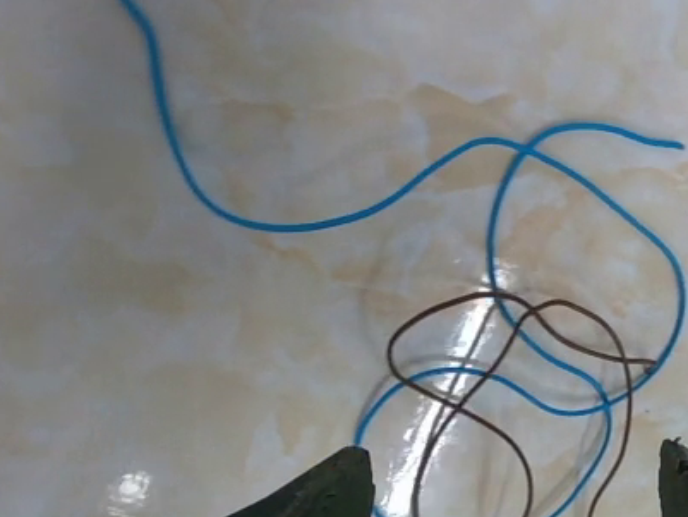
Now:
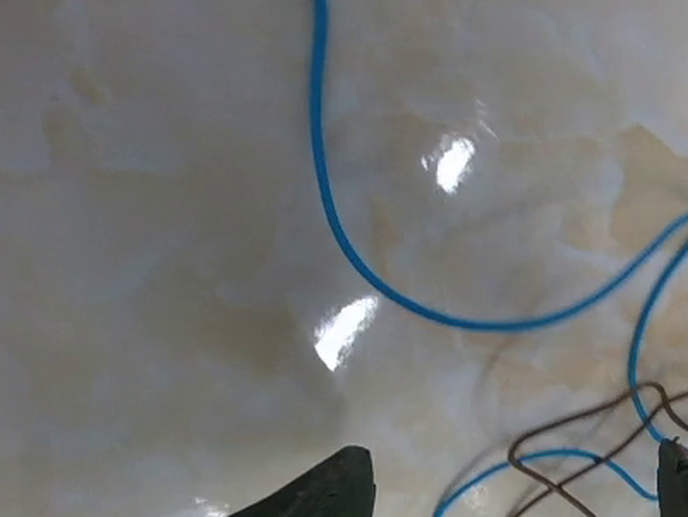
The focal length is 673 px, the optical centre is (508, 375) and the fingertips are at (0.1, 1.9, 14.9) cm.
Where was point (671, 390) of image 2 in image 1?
[536, 303]
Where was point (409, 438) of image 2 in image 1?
[310, 370]
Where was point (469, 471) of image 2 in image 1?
[373, 398]
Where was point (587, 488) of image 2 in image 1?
[494, 411]
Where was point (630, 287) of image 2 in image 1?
[467, 218]
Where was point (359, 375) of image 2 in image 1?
[251, 313]
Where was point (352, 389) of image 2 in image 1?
[248, 326]
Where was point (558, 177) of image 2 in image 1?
[370, 133]
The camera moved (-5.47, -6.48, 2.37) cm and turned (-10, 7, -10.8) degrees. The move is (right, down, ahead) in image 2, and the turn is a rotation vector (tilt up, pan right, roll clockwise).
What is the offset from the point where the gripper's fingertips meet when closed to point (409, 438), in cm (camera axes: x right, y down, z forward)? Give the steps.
Match in image 1: (310, 370)
Lens distortion: small
With the camera's turn undone = (310, 370) rotated by (10, -7, 10.8) degrees = (228, 201)
Disparity in y = 201 - 438 = -237 px
Pixels from centre = 201 - 375 = -174 px
Depth = (focal length * move down - pixels from centre * move ahead) / disparity = (673 * (-6.48) - (-174) * 2.37) / (-237) = (-4361.04 - (-412.38)) / (-237) = -3948.66 / (-237) = 16.7 cm
Right of the camera = (x - centre x) * depth / focal length = (409 - 508) * 16.7 / 673 = -2.5 cm
Down from the camera = (y - centre y) * depth / focal length = (438 - 375) * 16.7 / 673 = 1.6 cm
From the fingertips = (right, down, depth) - fingertips = (-2.5, 1.6, 16.7) - (0.1, 1.9, 14.9) = (-2.6, -0.3, 1.8) cm
Is that point where the fingertips would close? maybe
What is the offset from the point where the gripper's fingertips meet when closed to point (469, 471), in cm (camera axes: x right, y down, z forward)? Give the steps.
Match in image 1: (373, 398)
Lens distortion: small
With the camera's turn undone = (373, 398) rotated by (10, -7, 10.8) degrees = (292, 244)
Disparity in y = 244 - 471 = -227 px
Pixels from centre = 244 - 375 = -131 px
Depth = (focal length * move down - pixels from centre * move ahead) / disparity = (673 * (-6.48) - (-131) * 2.37) / (-227) = (-4361.04 - (-310.47)) / (-227) = -4050.57 / (-227) = 17.8 cm
Right of the camera = (x - centre x) * depth / focal length = (469 - 508) * 17.8 / 673 = -1.0 cm
Down from the camera = (y - centre y) * depth / focal length = (471 - 375) * 17.8 / 673 = 2.5 cm
From the fingertips = (right, down, depth) - fingertips = (-1.0, 2.5, 17.8) - (0.1, 1.9, 14.9) = (-1.1, 0.6, 2.9) cm
Is that point where the fingertips would close? no
